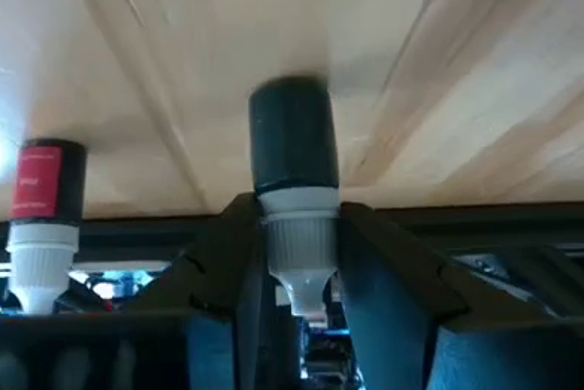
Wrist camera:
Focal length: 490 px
[INFO] the dark bottle at (293, 139) longest dimension: 51 mm
[INFO] width across the dark bottle at (293, 139): 16 mm
[INFO] nearest to cam (the red bottle at (48, 180)|the table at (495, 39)): the table
[INFO] depth at the dark bottle at (293, 139): 103 mm
